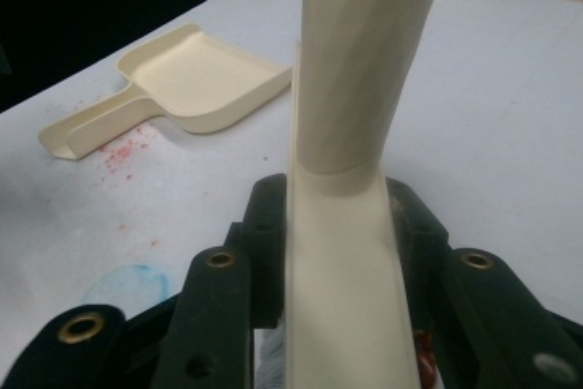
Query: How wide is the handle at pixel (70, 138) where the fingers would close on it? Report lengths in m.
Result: about 0.029 m
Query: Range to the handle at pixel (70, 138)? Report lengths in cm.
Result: about 25.6 cm
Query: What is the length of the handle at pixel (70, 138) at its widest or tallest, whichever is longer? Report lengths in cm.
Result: about 8.6 cm
